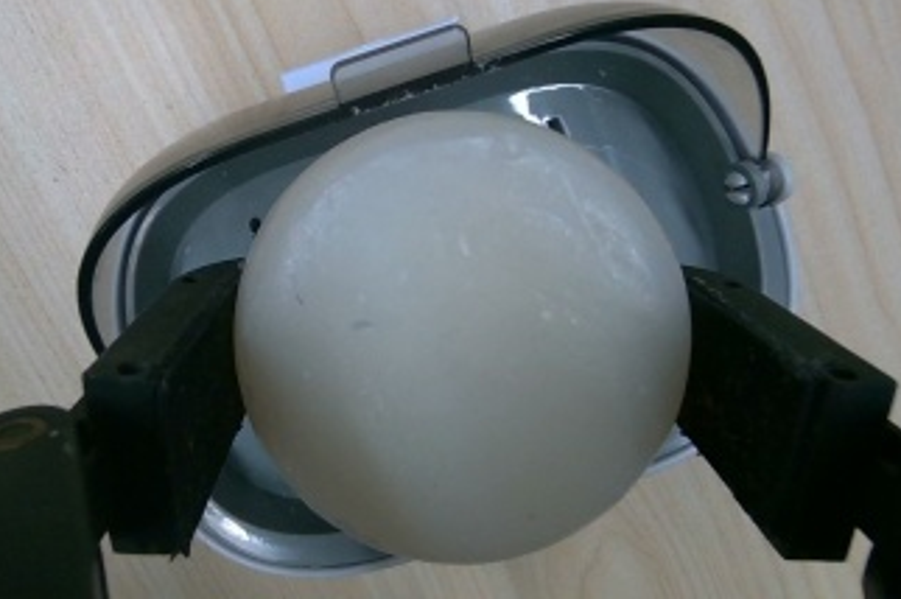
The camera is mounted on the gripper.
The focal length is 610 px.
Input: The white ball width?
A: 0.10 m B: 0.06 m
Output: B: 0.06 m
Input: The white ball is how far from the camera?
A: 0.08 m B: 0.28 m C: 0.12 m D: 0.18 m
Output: A: 0.08 m
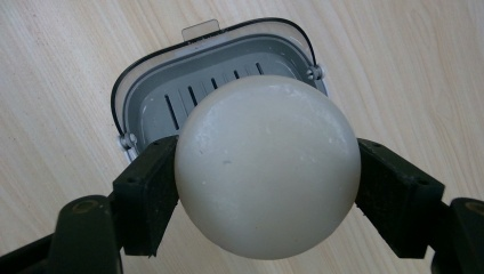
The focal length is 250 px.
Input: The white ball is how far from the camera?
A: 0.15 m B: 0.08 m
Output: B: 0.08 m
